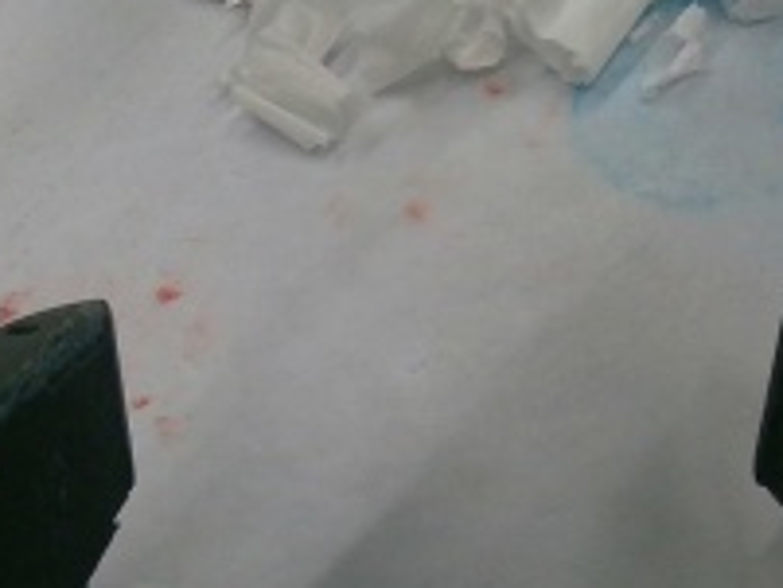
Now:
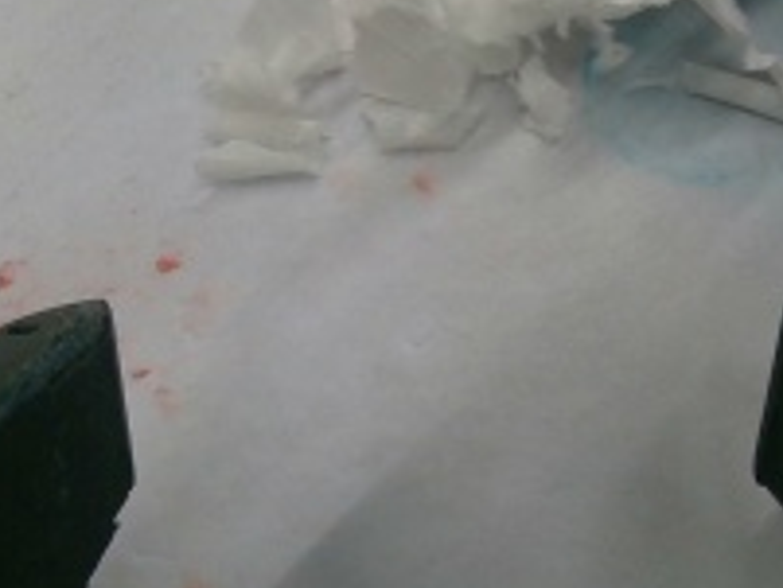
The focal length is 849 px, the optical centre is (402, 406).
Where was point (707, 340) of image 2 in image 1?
[696, 363]
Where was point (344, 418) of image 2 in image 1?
[341, 444]
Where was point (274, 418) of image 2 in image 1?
[273, 445]
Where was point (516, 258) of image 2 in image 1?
[508, 284]
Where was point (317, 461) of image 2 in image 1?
[315, 487]
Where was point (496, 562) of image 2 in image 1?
[491, 585]
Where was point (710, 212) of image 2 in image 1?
[699, 236]
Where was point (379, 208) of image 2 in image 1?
[374, 236]
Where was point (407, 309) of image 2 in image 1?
[402, 336]
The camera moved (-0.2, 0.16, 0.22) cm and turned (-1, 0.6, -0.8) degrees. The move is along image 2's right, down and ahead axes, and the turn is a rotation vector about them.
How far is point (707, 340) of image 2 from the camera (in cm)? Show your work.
Same point in image 1: (696, 363)
Lens distortion: small
Without the rotation = (696, 363) rotated by (1, -0.6, 0.8) degrees = (687, 352)
Shift in x = 687 − 707 = -20 px
Pixels from centre = 687 − 402 = 285 px
Depth = (focal length × move right − pixels from centre × move ahead) / shift = (849 × (-0.2) − 285 × 0.22) / (-20) = (-169.8 − 62.7) / (-20) = -232.5 / (-20) = 11.6 cm
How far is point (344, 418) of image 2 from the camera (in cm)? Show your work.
Same point in image 1: (341, 444)
Lens distortion: small
Without the rotation = (341, 444) rotated by (1, -0.6, 0.8) degrees = (332, 428)
Shift in x = 332 − 344 = -12 px
Pixels from centre = 332 − 402 = -70 px
Depth = (focal length × move right − pixels from centre × move ahead) / shift = (849 × (-0.2) − (-70) × 0.22) / (-12) = (-169.8 − (-15.4)) / (-12) = -154.4 / (-12) = 12.9 cm
